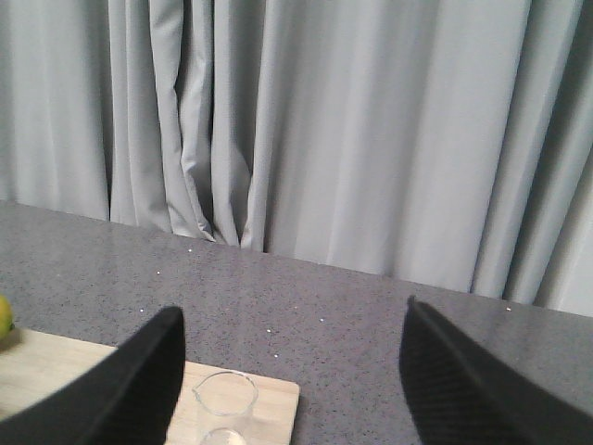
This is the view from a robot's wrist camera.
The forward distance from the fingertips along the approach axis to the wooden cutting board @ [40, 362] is 27.2 centimetres.
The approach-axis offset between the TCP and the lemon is 28.8 centimetres.
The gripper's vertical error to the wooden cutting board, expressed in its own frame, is 22.2 centimetres down.
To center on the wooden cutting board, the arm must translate left.
